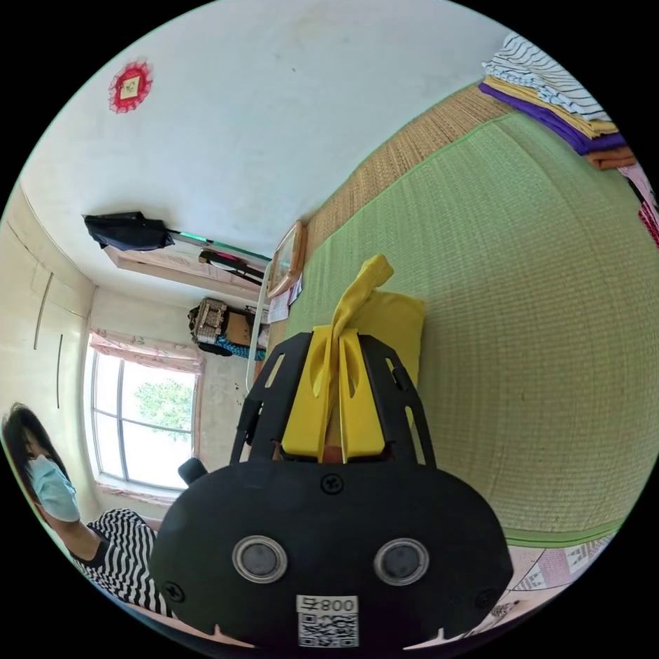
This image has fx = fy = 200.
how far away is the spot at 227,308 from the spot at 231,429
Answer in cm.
The distance from the spot at 231,429 to the spot at 227,308 is 210.6 cm.
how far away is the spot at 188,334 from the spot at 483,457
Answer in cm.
The distance from the spot at 483,457 to the spot at 188,334 is 360.6 cm.
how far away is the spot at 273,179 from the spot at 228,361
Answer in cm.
The distance from the spot at 228,361 to the spot at 273,179 is 302.9 cm.
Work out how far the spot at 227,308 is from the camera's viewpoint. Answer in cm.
In camera coordinates, the spot at 227,308 has a depth of 261.1 cm.
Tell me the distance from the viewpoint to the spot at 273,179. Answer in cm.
The camera is separated from the spot at 273,179 by 78.4 cm.
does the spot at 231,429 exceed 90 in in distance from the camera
yes
